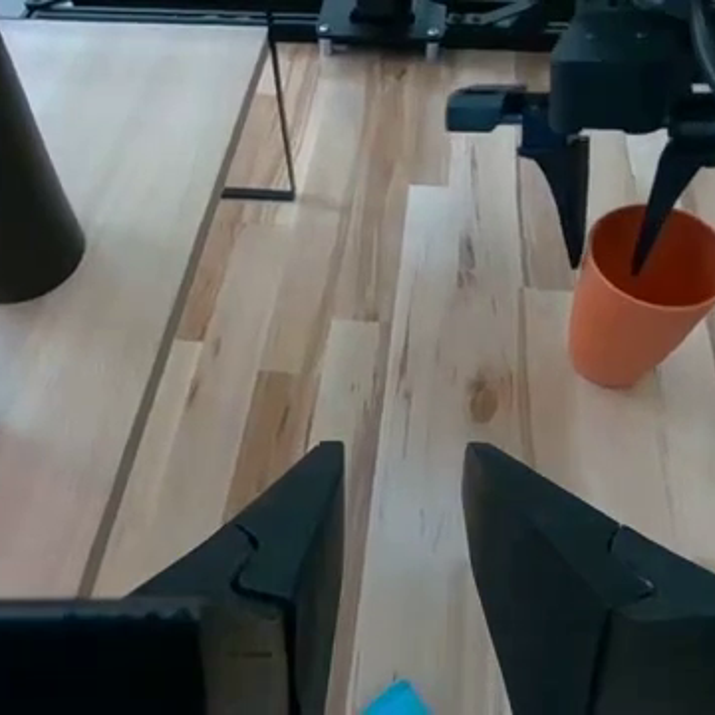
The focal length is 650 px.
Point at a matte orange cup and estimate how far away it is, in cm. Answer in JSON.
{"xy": [636, 310], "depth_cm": 35.4}
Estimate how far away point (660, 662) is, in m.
0.05
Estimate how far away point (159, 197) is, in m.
0.33
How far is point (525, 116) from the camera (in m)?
0.36
